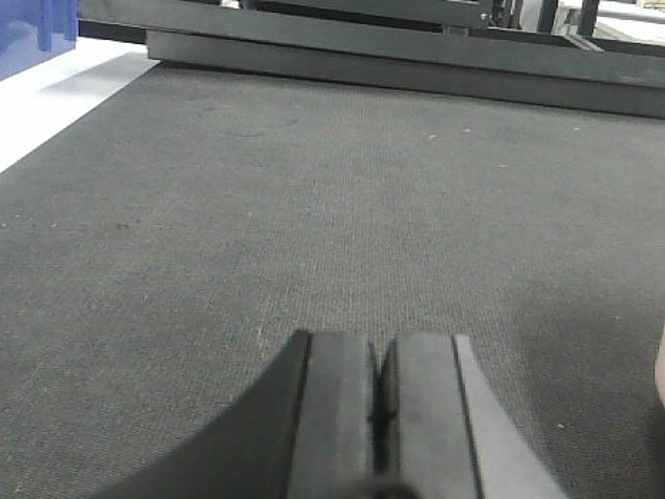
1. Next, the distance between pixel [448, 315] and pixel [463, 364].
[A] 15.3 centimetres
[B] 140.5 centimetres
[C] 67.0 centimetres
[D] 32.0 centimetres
[D]
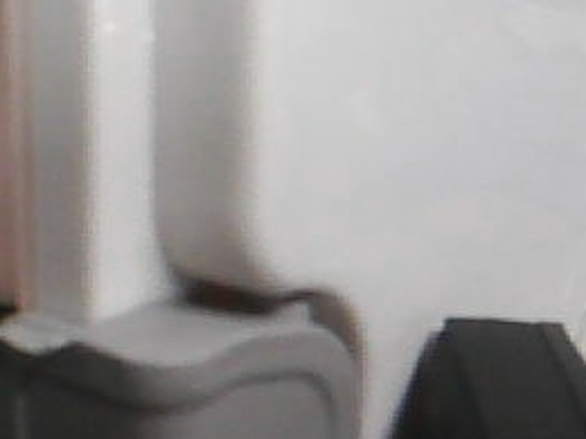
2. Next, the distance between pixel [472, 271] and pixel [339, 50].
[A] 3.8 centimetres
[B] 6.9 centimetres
[A]
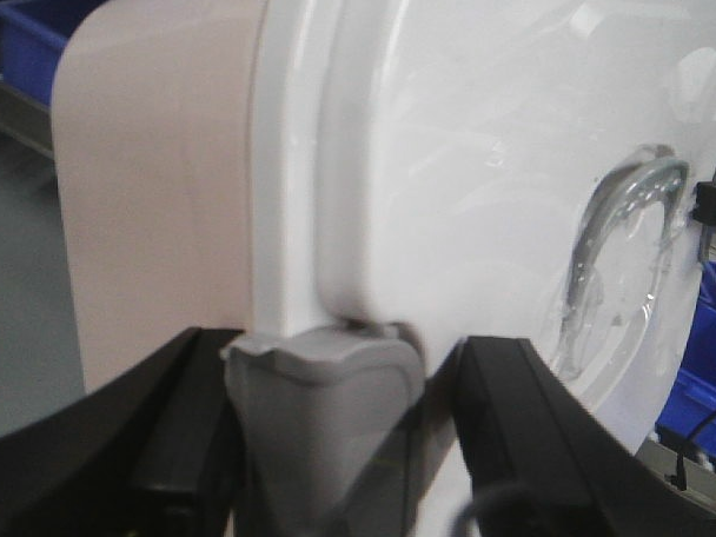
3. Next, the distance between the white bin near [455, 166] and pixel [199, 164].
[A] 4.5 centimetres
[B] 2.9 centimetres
[A]
